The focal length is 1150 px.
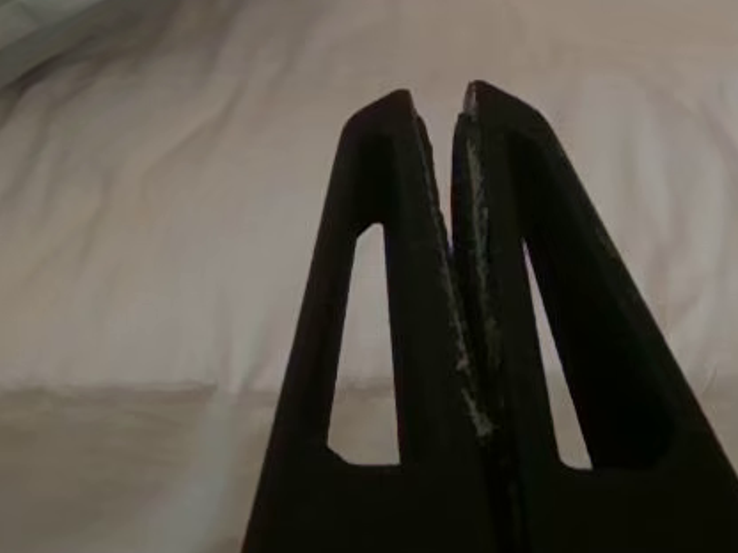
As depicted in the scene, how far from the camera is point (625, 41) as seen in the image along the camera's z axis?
1.764ft

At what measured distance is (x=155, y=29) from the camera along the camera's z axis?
0.533 meters

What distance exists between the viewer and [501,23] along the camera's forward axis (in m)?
0.545

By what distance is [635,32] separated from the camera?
1.779 feet

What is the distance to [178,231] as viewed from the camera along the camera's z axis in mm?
466

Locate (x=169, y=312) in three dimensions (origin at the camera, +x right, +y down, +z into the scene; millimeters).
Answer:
(-79, 14, 455)

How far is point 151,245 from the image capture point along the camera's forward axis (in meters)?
0.464

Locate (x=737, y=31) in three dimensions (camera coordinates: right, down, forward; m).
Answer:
(0.176, -0.118, 0.542)

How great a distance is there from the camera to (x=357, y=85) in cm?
50.9

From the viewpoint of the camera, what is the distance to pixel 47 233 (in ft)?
1.533

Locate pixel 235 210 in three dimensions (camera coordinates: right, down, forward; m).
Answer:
(-0.056, -0.028, 0.470)

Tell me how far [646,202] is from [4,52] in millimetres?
265

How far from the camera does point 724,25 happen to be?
54.4 cm

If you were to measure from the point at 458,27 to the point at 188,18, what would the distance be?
0.129m
